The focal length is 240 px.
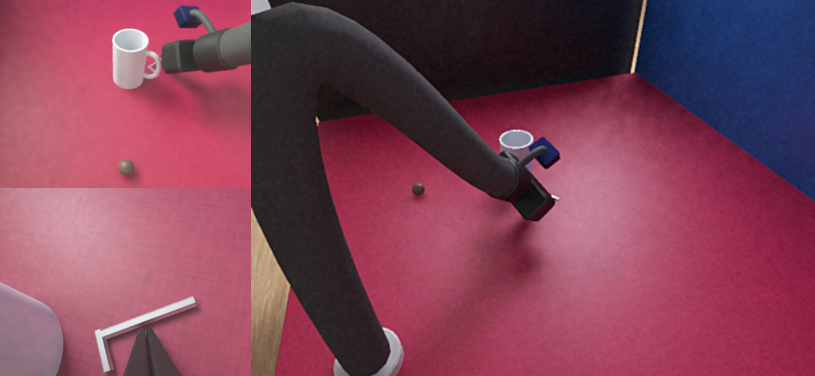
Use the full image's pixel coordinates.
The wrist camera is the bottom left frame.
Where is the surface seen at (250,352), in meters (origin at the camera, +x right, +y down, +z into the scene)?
(0.061, 0.034, 0.116)

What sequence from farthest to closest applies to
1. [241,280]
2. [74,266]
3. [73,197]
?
[73,197]
[74,266]
[241,280]

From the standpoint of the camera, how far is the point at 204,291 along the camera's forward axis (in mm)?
132

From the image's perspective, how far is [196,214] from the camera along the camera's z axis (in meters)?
0.152

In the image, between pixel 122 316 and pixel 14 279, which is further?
pixel 14 279

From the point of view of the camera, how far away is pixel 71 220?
0.589ft

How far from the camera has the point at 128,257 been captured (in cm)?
15.4

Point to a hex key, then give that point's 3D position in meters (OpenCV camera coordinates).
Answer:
[135,324], at (0.005, 0.023, 0.131)

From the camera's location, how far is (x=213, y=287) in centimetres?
13.2

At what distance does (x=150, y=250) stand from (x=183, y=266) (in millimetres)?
24

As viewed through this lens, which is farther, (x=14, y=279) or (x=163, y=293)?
(x=14, y=279)

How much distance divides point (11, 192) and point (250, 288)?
8.08 inches

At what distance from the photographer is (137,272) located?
148 millimetres

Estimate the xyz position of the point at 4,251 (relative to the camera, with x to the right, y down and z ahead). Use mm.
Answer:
(-94, -24, 186)

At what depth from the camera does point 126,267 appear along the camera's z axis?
151 millimetres

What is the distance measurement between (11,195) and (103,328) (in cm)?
15.2

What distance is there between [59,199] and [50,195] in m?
0.011

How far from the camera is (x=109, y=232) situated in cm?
16.5
